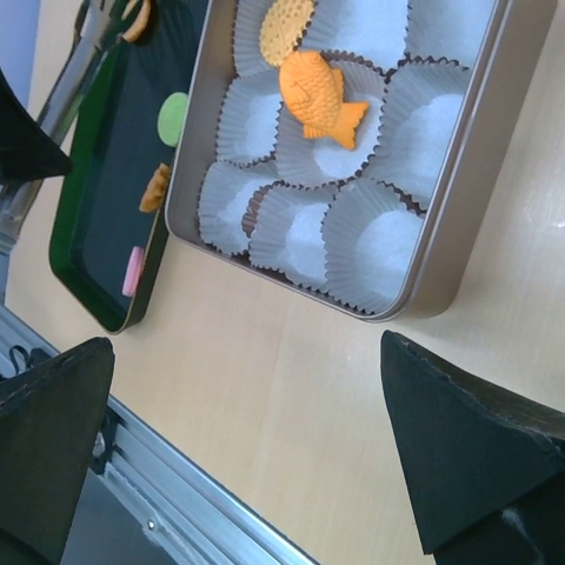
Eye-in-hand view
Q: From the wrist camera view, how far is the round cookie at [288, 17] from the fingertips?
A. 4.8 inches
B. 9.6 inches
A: B
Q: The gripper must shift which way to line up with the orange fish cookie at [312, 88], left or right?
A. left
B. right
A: B
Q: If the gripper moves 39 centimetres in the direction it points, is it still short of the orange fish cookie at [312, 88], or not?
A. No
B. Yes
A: A
